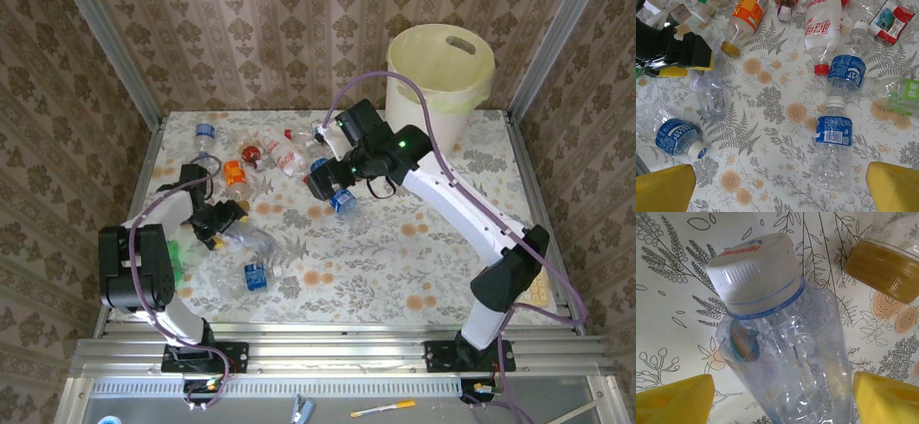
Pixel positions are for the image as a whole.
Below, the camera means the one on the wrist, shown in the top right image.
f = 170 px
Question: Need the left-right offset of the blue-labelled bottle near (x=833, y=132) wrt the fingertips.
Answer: right: 90 mm

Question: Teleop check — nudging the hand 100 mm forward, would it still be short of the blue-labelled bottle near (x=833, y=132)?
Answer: yes

